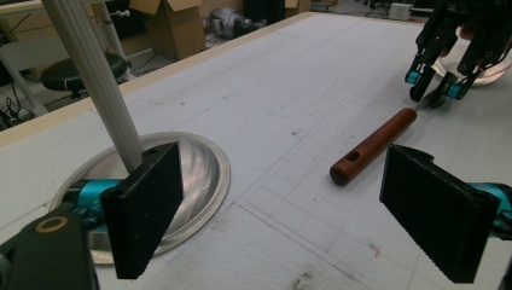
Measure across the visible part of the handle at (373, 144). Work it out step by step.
True size ~ 1.7 cm
Opposite edges: (367, 138), (380, 152)
Apparent size = sqrt((380 - 367)**2 + (152 - 138)**2) = 19 px
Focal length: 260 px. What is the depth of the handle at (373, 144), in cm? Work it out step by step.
Depth = focal length * true size / apparent size = 260 * 1.7 / 19 = 23.3 cm
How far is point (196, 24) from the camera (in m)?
2.194
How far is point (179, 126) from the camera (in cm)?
30.2
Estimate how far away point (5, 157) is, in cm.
27.4
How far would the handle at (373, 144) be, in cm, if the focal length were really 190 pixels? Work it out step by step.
Depth = focal length * true size / apparent size = 190 * 1.7 / 19 = 17.0 cm
